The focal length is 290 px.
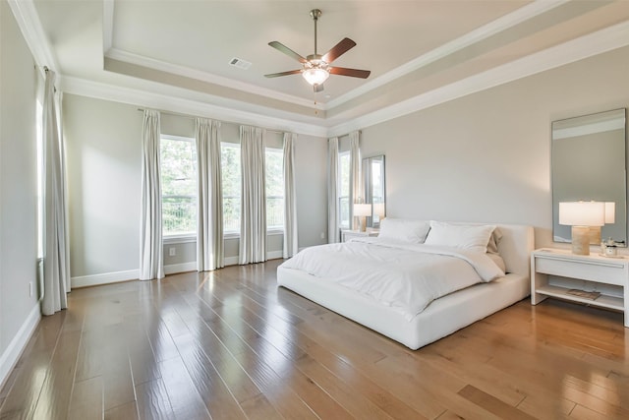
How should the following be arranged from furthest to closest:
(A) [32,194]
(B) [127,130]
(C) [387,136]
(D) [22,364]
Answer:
(C) [387,136], (B) [127,130], (A) [32,194], (D) [22,364]

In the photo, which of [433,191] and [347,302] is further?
[433,191]

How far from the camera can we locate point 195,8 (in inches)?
119

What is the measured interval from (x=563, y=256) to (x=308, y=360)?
9.45 feet

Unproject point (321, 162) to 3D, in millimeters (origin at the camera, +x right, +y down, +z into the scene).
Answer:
(173, -1107, 6867)

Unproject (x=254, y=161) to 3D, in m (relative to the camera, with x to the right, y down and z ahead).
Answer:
(-1.19, -0.95, 5.77)

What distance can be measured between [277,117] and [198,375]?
16.1 feet

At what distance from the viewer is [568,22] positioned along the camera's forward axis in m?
2.80

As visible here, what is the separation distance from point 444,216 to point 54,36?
211 inches

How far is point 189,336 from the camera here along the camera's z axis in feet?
8.76

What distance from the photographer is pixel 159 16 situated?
3.13 metres

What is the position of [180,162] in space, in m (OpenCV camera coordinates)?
(-2.35, -0.83, 5.12)

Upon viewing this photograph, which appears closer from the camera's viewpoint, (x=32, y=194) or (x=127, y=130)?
(x=32, y=194)

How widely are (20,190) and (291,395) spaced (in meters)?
2.82

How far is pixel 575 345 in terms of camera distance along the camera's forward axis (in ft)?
7.95

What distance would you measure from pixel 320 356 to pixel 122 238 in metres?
3.82

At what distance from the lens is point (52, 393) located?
1.88 m

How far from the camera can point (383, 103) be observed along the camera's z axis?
5.11 metres

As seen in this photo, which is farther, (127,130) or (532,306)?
(127,130)

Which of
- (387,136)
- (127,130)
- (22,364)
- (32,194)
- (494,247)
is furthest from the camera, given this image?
(387,136)

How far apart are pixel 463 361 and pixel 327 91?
14.9 feet

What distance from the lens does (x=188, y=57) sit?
13.2 feet

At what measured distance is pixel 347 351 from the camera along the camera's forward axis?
2385mm
